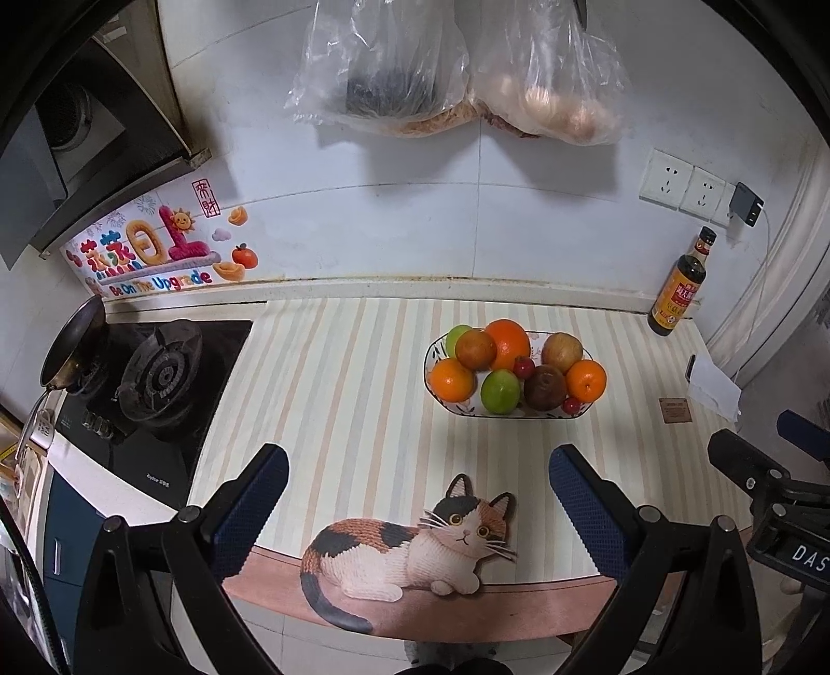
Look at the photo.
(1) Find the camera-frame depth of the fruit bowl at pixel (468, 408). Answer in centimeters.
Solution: Close to 45.0 centimeters.
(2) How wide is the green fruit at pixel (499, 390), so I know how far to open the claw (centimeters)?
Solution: Close to 5.5 centimeters.
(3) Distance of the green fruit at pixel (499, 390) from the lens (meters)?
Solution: Around 0.413 meters.
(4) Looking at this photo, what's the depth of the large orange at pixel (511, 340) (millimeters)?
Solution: 442 millimeters or so.
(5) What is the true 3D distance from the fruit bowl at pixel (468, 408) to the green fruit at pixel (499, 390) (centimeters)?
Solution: Approximately 6.1 centimeters.
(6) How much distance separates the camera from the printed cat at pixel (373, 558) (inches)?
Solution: Roughly 13.5 inches.
